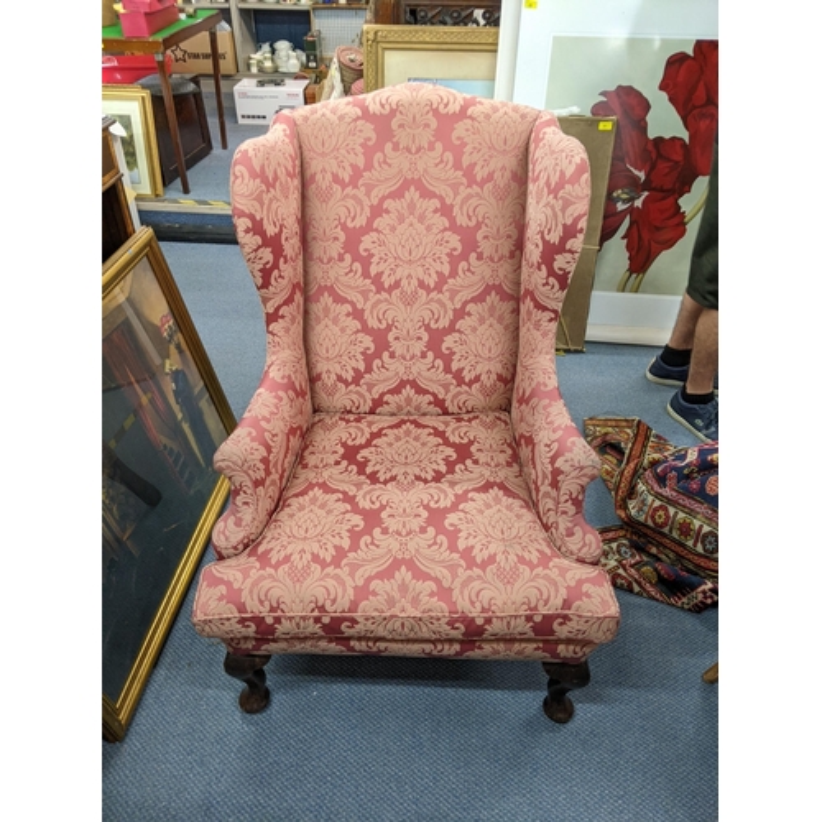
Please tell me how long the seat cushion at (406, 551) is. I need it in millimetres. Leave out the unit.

737

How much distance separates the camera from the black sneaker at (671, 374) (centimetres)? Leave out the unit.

285

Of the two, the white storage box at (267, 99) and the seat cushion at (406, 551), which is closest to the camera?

seat cushion

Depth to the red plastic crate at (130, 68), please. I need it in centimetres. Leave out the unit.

358

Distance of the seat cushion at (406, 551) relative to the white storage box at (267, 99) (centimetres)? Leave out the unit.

264

